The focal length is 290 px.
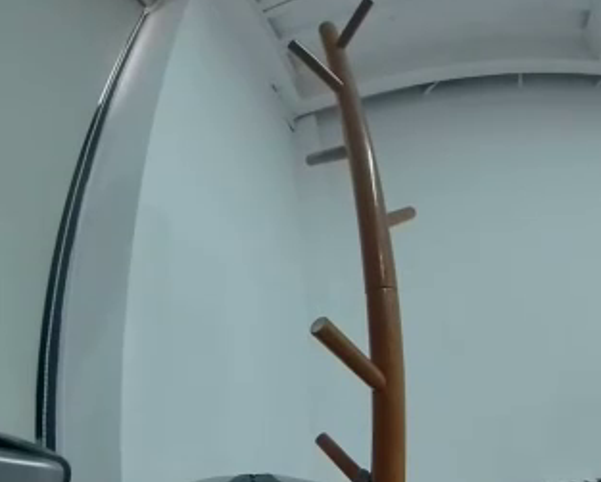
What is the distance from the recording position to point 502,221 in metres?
1.226

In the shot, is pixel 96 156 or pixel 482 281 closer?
pixel 96 156

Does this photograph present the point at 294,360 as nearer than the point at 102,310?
No

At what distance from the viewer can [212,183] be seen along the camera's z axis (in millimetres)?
766

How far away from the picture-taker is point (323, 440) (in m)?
0.267

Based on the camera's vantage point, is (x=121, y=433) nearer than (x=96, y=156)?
Yes

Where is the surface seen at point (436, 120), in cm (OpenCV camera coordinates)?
(72.3, -66.9, 153.8)

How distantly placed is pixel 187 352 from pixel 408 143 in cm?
148.4

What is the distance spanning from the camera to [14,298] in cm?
40.9

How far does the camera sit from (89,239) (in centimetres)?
52.4

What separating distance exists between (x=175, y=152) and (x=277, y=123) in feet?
3.056

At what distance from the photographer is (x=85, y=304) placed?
45.5 centimetres

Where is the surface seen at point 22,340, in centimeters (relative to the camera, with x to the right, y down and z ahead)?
(-54.4, 15.9, 39.6)

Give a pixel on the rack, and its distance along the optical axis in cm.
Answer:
(377, 312), 26.4 cm

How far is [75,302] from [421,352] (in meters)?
1.215

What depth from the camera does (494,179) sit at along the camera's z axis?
131.2cm

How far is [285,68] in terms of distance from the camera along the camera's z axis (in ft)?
4.834

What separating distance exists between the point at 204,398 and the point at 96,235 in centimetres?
41.4
